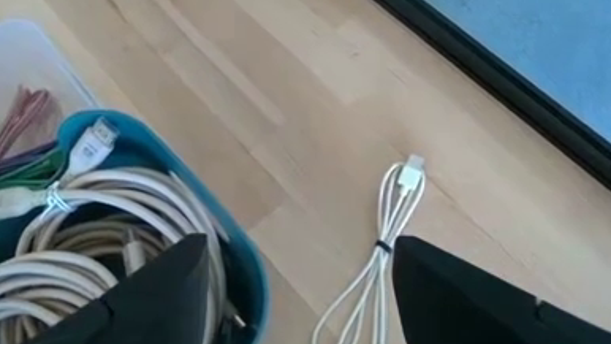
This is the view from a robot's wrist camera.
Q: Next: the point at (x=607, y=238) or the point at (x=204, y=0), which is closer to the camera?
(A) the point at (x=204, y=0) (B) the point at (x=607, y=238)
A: (B)
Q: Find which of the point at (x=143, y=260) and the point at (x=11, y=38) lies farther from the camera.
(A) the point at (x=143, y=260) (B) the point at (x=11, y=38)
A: (B)
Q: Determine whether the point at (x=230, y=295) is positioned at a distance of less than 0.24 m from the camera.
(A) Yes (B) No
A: (B)
